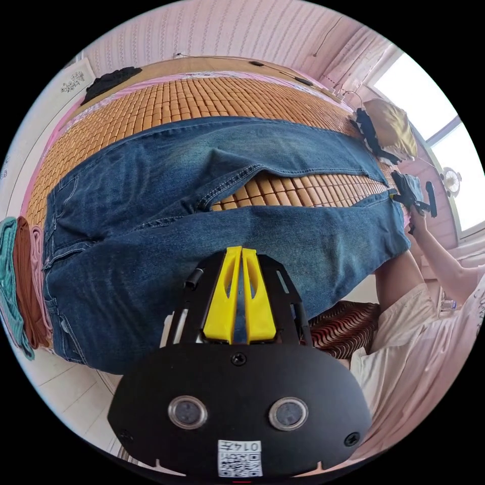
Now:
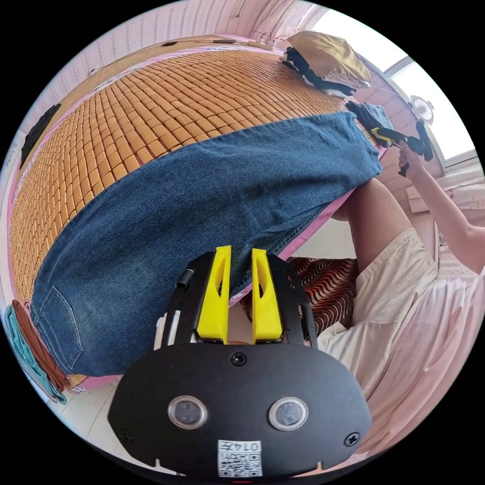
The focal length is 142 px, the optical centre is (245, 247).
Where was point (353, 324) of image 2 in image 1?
[374, 350]
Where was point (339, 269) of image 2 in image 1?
[362, 309]
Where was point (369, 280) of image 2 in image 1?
[390, 316]
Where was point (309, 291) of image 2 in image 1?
[335, 323]
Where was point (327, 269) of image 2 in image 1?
[352, 308]
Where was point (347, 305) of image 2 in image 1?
[368, 336]
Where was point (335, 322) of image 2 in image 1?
[357, 348]
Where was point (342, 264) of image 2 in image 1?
[365, 306]
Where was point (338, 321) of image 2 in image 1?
[362, 346]
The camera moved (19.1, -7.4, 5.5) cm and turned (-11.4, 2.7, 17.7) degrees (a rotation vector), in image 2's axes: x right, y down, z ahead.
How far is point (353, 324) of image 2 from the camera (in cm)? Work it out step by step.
Same point in image 1: (374, 350)
Lens distortion: too large to triangulate
Estimated depth ≈ 30.3 cm
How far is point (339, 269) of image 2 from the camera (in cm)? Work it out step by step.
Same point in image 1: (362, 309)
Lens distortion: too large to triangulate
Estimated depth ≈ 46.7 cm
